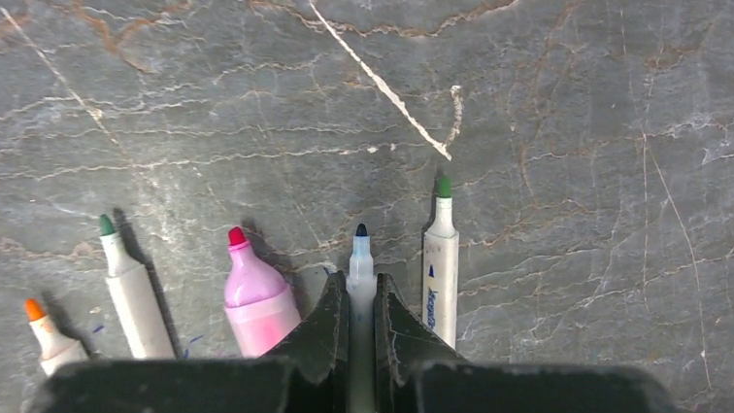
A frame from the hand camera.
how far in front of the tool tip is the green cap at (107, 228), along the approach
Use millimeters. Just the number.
8

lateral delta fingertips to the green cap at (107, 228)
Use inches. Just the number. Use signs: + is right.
-3.4

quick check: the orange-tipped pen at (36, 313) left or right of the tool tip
left

